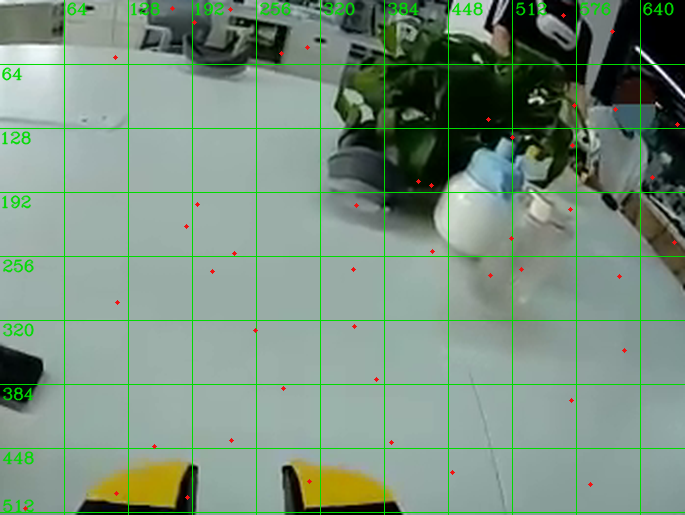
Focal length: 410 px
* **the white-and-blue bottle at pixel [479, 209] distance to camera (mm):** 509
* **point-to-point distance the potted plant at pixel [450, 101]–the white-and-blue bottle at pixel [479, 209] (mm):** 142
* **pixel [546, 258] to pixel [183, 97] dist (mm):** 693
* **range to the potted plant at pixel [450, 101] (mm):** 505
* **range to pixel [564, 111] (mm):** 555
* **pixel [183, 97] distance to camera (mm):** 733
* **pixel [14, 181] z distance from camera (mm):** 374
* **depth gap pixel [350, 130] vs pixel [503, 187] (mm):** 146
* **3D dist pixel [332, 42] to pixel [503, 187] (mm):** 2459
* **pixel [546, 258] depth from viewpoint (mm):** 423
